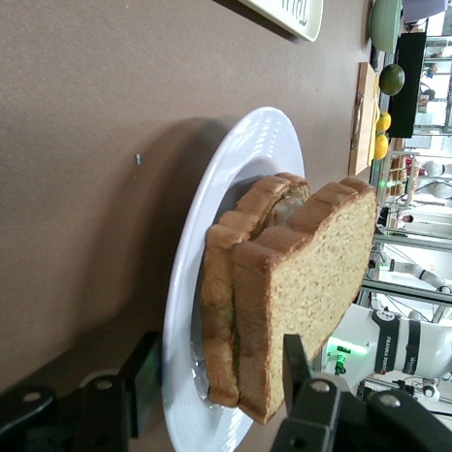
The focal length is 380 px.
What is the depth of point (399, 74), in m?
0.98
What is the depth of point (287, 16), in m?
0.32
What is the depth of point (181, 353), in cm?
15.7
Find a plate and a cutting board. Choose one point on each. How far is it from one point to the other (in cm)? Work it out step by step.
Plate: at (261, 145), depth ≈ 21.8 cm
Cutting board: at (367, 97), depth ≈ 84.6 cm
Gap across the image ≈ 35.7 cm
Depth gap = 84.6 - 21.8 = 62.8 cm
Distance = √(gap across the image² + depth gap²) = √(35.7² + 62.8²) = 72.2 cm
